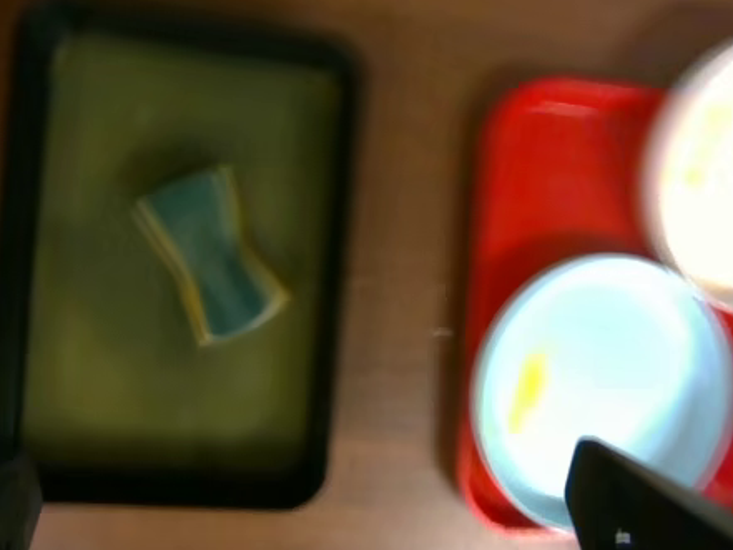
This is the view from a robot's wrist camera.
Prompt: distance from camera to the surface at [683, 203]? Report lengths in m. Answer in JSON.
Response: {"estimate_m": 0.420}

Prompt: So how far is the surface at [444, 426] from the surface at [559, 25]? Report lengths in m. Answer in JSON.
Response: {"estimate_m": 0.297}

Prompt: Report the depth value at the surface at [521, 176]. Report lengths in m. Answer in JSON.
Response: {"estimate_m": 0.394}

